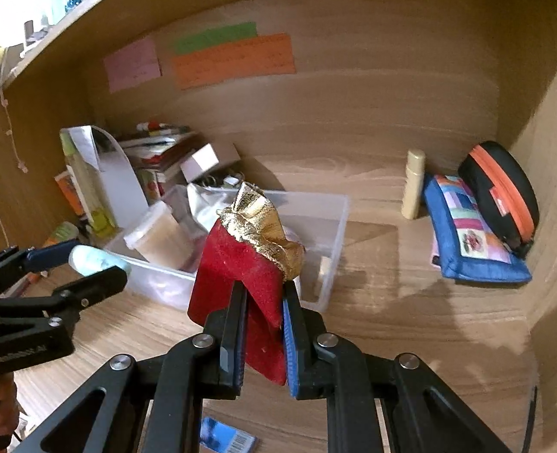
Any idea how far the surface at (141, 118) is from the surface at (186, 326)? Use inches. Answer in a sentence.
The actual distance between the surface at (141, 118) and the surface at (186, 326) is close to 16.0 inches.

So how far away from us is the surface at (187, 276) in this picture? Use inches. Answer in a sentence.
Looking through the camera, the surface at (187, 276) is about 8.8 inches away.

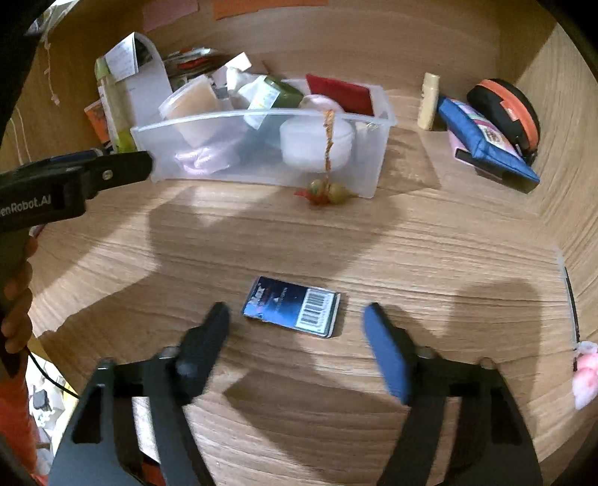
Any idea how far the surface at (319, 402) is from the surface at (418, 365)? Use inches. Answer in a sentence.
The actual distance between the surface at (319, 402) and the surface at (418, 365) is close to 2.1 inches.

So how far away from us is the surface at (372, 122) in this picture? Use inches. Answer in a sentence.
Looking through the camera, the surface at (372, 122) is about 5.2 inches away.

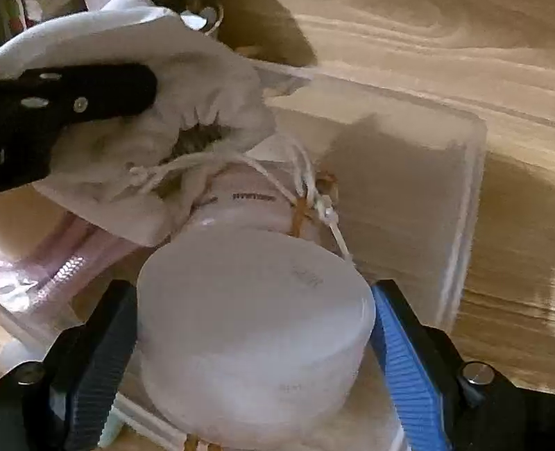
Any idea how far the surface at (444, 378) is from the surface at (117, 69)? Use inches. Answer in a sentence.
The actual distance between the surface at (444, 378) and the surface at (117, 69) is close to 5.0 inches.

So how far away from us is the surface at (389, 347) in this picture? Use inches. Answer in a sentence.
Looking through the camera, the surface at (389, 347) is about 4.0 inches away.

